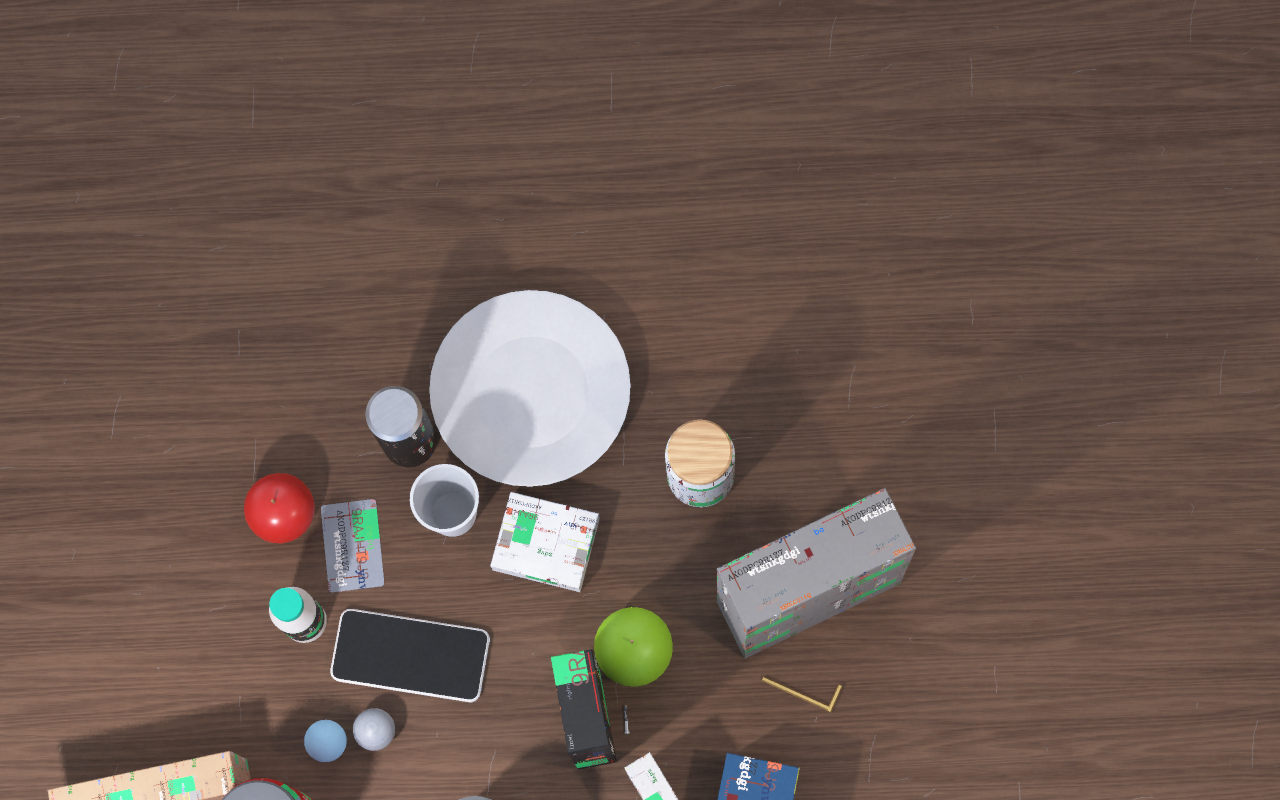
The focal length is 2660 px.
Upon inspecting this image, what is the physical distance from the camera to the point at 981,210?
2625mm

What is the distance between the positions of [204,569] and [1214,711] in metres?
0.97

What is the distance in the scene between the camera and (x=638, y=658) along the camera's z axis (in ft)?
8.11

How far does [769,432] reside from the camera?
2.58 metres

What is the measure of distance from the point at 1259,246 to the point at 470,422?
2.601 ft

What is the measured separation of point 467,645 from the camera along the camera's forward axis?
253.8 cm

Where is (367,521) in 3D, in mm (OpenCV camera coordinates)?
(-264, 118, 2574)

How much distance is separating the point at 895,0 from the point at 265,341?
0.72m

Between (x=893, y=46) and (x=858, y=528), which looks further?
(x=893, y=46)

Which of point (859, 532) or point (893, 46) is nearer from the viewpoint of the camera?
point (859, 532)

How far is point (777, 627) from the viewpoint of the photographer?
241.8 centimetres

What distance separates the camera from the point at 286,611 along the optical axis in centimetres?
244.2

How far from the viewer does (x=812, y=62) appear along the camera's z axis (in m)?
2.66

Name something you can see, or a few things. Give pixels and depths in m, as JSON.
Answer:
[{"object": "jar", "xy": [700, 463], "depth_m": 2.456}, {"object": "cup", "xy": [445, 499], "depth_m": 2.573}]

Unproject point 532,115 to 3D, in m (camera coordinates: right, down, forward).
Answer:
(-0.108, -0.285, 2.660)

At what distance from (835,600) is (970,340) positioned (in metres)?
0.33

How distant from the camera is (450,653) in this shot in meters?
2.54
